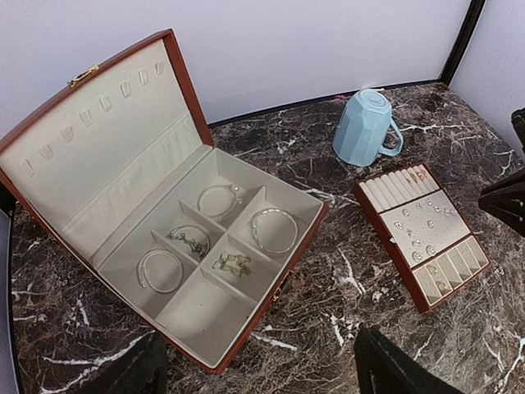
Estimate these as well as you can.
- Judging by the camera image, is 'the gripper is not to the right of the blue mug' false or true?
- True
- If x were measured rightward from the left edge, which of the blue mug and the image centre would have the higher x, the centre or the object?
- The object
